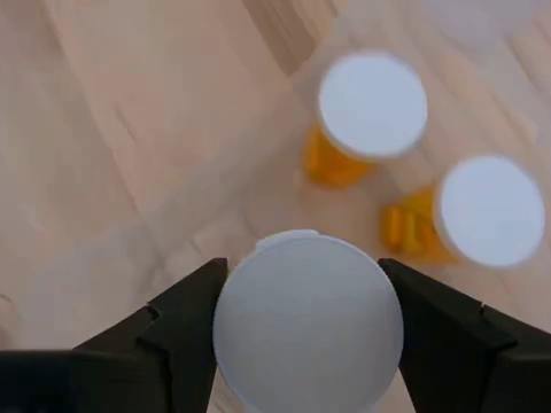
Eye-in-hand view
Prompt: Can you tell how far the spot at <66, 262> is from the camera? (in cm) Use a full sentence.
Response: The distance from the camera to the spot at <66, 262> comes out to 19.6 cm.

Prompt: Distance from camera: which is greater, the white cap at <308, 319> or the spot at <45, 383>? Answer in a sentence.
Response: When the white cap at <308, 319> and the spot at <45, 383> are compared by camera distance, the farther is the white cap at <308, 319>.

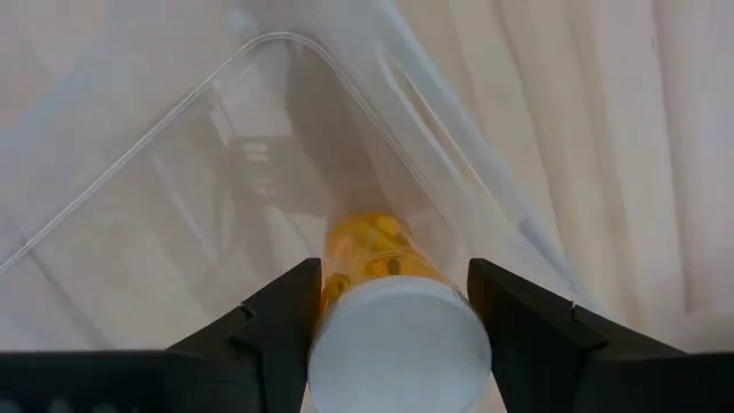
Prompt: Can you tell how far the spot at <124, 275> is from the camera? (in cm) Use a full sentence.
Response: The distance from the camera to the spot at <124, 275> comes out to 15.5 cm.

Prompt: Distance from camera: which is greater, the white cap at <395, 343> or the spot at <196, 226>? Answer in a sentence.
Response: When the white cap at <395, 343> and the spot at <196, 226> are compared by camera distance, the farther is the spot at <196, 226>.

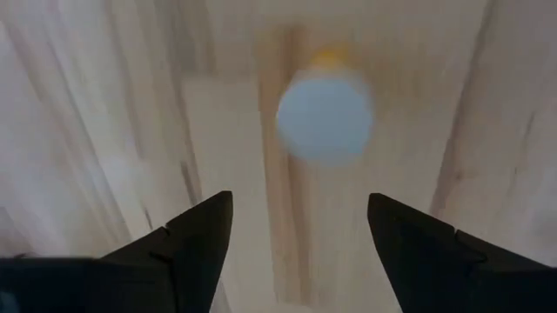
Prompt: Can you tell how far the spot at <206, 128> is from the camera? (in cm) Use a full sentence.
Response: The distance from the camera to the spot at <206, 128> comes out to 16.3 cm.

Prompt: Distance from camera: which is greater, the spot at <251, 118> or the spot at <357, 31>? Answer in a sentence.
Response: When the spot at <251, 118> and the spot at <357, 31> are compared by camera distance, the farther is the spot at <251, 118>.

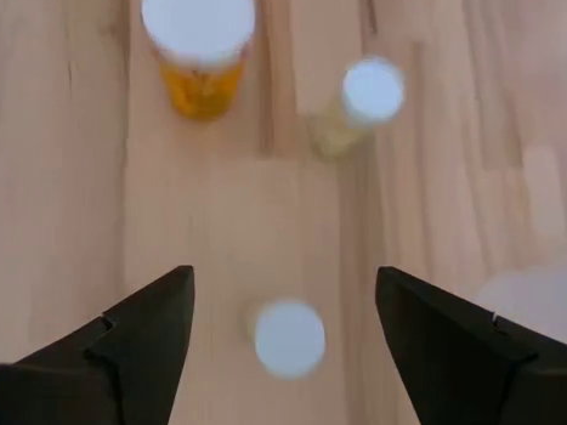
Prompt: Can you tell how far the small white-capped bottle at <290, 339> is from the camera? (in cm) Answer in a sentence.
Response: The distance from the camera to the small white-capped bottle at <290, 339> comes out to 14.3 cm.

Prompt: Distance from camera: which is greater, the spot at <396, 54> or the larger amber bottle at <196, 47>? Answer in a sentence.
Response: When the spot at <396, 54> and the larger amber bottle at <196, 47> are compared by camera distance, the farther is the spot at <396, 54>.

